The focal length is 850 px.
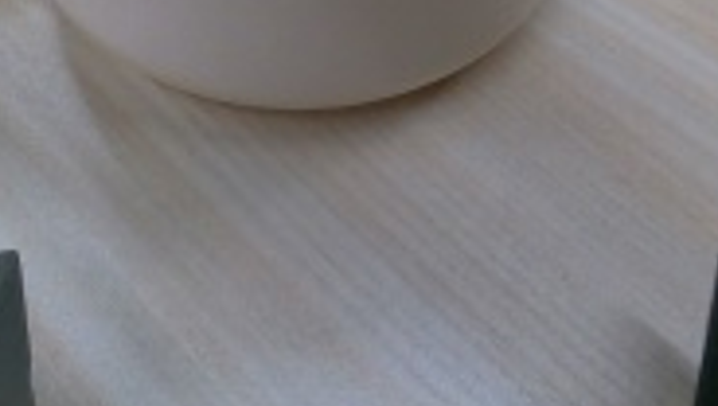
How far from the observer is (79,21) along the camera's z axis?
12.5 centimetres

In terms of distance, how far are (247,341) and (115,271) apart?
0.068 ft

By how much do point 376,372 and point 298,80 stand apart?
0.041m

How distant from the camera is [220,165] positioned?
12.1cm

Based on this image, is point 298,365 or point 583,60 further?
point 583,60

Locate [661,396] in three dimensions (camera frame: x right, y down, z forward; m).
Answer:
(0.037, 0.024, 0.107)

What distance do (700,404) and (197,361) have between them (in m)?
0.061

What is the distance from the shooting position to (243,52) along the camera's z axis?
0.374ft

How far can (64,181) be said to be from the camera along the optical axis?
11.8 centimetres

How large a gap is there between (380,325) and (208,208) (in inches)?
1.14

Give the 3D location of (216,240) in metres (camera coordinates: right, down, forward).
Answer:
(-0.020, 0.005, 0.114)

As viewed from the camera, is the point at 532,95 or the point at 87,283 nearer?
the point at 87,283

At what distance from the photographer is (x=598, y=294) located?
114 mm

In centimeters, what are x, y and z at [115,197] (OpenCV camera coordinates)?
(-3.4, -0.1, 11.7)

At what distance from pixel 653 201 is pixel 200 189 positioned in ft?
0.208

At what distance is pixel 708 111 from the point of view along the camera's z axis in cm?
13.1

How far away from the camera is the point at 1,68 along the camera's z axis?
0.418ft

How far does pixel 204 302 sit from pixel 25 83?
0.047 meters

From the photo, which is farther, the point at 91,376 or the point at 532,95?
the point at 532,95

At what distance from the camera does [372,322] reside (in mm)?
109

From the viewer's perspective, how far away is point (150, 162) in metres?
0.120
